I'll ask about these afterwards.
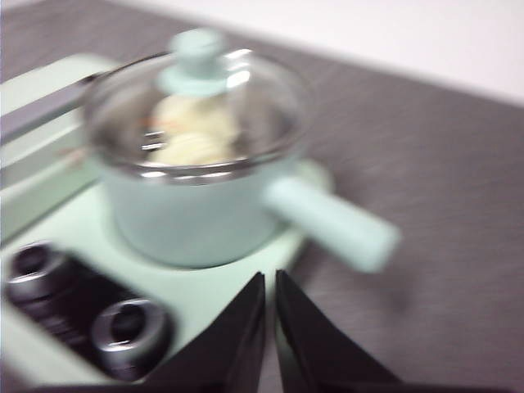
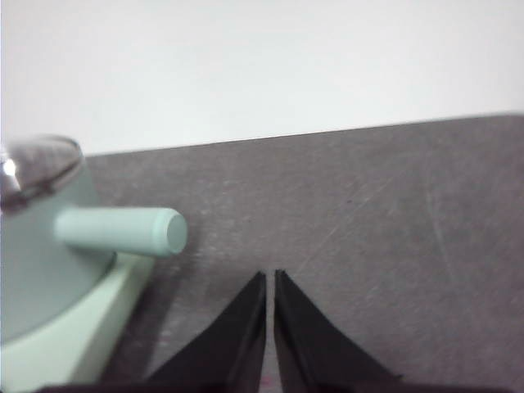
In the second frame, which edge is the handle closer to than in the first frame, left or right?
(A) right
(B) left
B

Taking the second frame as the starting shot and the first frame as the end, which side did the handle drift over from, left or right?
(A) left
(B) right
A

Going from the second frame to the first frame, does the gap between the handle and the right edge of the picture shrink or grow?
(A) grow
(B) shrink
B

